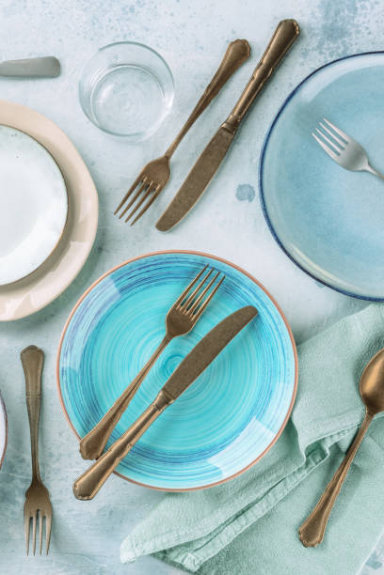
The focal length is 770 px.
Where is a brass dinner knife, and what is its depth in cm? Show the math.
Pixel: (228, 129)
Endpoints: (164, 230), (294, 20)
Apparent size = √((294 - 164)² + (230 - 20)²) = 247 px
True size ≈ 23.1 cm
Depth = focal length × true size / apparent size = 770 × 23.1 / 247 = 72.0 cm
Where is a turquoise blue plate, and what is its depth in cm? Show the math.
Pixel: (210, 402)
Endpoints: (82, 299), (272, 442)
Apparent size = √((272 - 82)² + (442 - 299)²) = 238 px
True size ≈ 21.9 cm
Depth = focal length × true size / apparent size = 770 × 21.9 / 238 = 70.9 cm
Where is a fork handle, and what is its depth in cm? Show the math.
Pixel: (33, 397)
Endpoints: (32, 346), (36, 478)
Apparent size = √((36 - 32)² + (478 - 346)²) = 132 px
True size ≈ 12.6 cm
Depth = focal length × true size / apparent size = 770 × 12.6 / 132 = 73.5 cm
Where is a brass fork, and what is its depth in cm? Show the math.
Pixel: (36, 487)
Endpoints: (32, 346), (40, 552)
Apparent size = √((40 - 32)² + (552 - 346)²) = 206 px
True size ≈ 19.7 cm
Depth = focal length × true size / apparent size = 770 × 19.7 / 206 = 73.6 cm
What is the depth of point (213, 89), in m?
0.720
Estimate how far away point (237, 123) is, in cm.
71.8
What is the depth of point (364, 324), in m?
0.711
